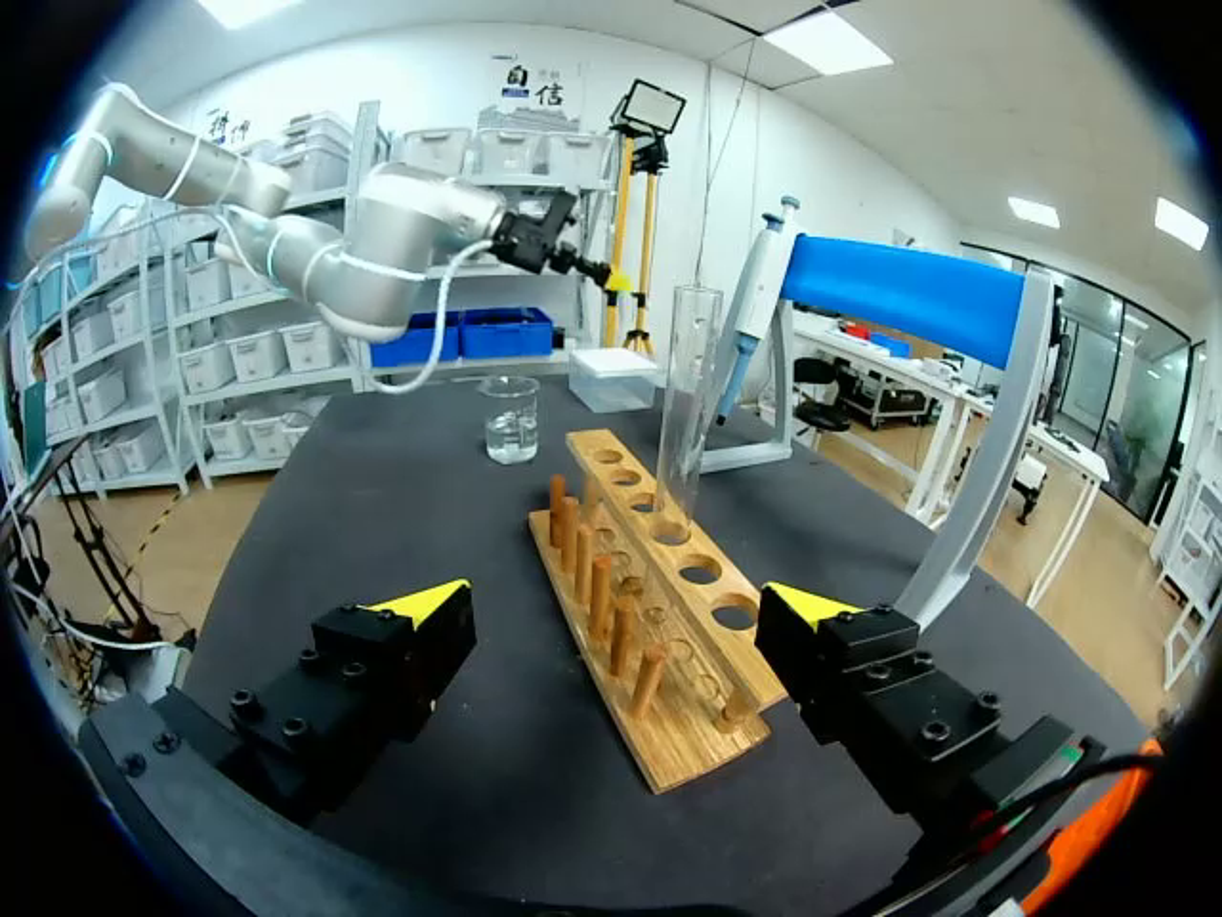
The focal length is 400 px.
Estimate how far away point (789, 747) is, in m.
0.162
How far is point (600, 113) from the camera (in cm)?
181.2
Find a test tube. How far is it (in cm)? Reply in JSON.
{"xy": [690, 405], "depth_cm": 17.7}
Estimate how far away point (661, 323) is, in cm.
257.8
